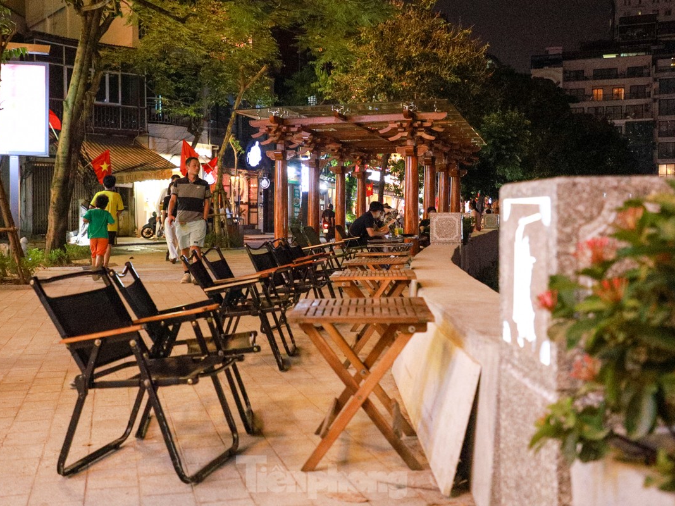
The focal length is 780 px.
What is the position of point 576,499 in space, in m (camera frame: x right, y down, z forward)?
(0.66, 0.68, 2.17)

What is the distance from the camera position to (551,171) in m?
53.8

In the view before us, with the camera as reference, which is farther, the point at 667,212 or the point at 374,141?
the point at 374,141

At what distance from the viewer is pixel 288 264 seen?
7.69m

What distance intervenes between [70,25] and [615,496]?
107 feet

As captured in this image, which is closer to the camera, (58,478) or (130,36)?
(58,478)

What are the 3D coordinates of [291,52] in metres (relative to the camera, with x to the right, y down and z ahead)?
(-2.51, -11.04, 42.96)

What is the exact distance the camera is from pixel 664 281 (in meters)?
1.75

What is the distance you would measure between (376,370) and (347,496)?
0.63 m

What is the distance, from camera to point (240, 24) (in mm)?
17803

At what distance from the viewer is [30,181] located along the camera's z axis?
2841 centimetres

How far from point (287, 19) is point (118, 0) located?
5.26 m

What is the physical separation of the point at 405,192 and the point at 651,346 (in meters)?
15.5

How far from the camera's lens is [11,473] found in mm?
4010

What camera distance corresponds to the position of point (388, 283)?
7003mm

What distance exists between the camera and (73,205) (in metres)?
29.7

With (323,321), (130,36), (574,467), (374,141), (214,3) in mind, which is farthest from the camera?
(130,36)

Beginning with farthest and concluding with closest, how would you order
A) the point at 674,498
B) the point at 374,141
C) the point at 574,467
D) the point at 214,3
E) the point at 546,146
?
the point at 546,146, the point at 214,3, the point at 374,141, the point at 574,467, the point at 674,498

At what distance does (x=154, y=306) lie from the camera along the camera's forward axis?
4943 mm

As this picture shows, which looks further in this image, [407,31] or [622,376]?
[407,31]

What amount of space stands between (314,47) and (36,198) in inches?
556

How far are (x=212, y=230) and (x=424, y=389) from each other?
70.1 ft

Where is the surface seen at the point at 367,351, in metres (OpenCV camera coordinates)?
(0.28, 0.92, 7.25)
